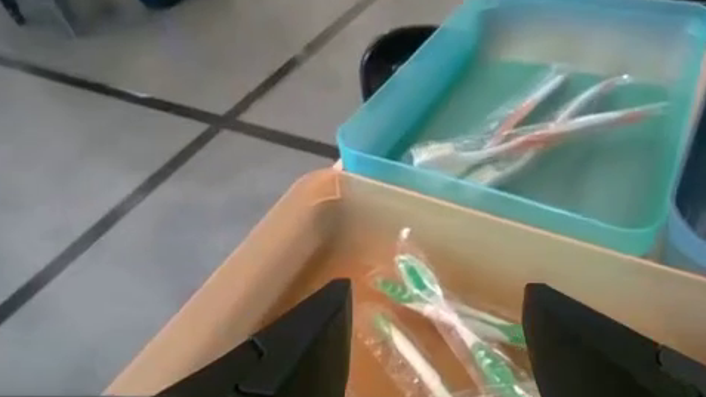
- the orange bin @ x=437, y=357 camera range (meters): 0.24
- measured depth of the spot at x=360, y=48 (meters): 2.40
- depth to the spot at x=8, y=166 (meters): 2.08
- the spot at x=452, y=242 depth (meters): 0.25
